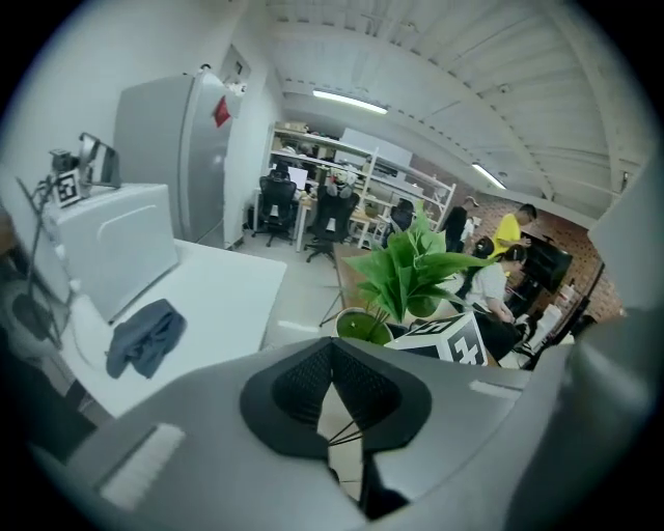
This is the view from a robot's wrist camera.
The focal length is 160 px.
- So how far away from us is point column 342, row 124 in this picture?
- 2.59 m
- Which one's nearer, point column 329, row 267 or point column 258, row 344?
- point column 258, row 344
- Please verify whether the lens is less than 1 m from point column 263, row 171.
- nope
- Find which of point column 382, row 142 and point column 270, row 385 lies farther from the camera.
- point column 382, row 142
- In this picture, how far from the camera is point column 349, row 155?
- 2.83 m
